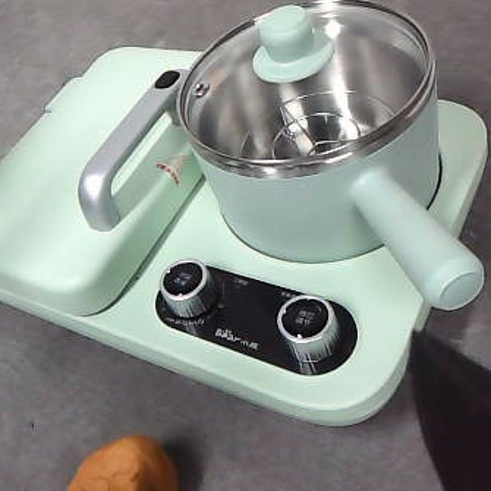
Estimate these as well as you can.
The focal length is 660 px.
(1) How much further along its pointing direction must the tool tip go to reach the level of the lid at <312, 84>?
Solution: 306mm
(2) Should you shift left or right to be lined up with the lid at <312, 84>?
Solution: right
